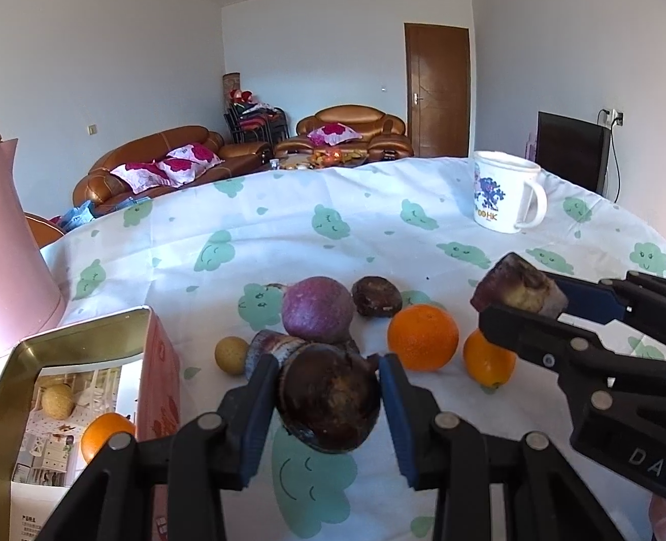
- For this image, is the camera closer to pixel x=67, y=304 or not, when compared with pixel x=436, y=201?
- yes
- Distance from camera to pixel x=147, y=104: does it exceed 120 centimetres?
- yes
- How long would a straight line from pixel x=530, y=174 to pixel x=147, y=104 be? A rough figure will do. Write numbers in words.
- three hundred fifty-two centimetres
